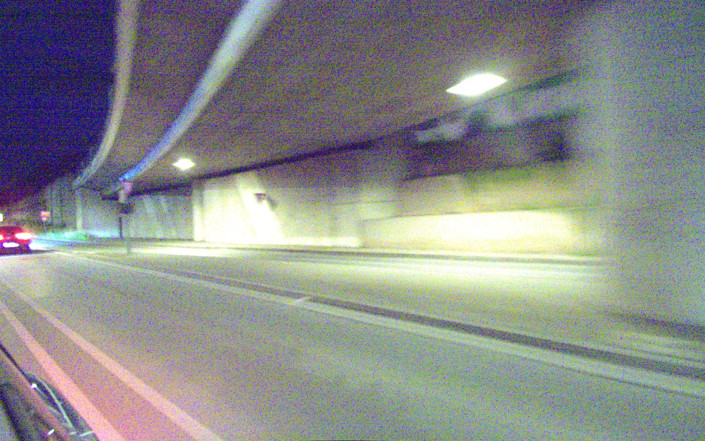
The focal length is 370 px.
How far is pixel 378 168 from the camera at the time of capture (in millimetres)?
17979

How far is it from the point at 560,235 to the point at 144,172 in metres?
23.2

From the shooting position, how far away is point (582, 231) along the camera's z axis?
11.8 meters

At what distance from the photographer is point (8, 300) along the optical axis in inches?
302

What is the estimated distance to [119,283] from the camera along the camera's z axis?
9.80 metres

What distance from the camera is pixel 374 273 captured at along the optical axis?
887 cm

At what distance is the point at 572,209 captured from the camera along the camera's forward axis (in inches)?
473

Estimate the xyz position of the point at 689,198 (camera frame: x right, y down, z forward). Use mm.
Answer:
(4103, -245, 4385)

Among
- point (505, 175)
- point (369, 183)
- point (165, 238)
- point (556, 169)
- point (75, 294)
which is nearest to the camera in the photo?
point (75, 294)

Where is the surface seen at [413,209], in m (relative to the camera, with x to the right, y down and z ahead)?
(3.14, -0.45, 17.32)

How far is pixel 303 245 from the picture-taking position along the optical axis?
2045 centimetres

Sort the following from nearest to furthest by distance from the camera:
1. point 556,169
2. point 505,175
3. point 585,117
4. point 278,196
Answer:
1. point 585,117
2. point 556,169
3. point 505,175
4. point 278,196

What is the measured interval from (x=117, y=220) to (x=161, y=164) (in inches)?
1006

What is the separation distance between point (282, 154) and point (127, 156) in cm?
1059

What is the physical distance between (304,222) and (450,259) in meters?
9.46

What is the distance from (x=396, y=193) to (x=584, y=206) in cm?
814

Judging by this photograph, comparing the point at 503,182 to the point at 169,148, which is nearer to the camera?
the point at 503,182

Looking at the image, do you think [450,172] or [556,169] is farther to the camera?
[450,172]

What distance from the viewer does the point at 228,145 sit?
55.0 ft

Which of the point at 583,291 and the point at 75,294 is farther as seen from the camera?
the point at 75,294

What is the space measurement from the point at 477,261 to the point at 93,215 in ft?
138

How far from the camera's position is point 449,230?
14825 mm

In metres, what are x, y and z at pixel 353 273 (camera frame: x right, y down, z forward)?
(0.16, 1.29, 8.92)
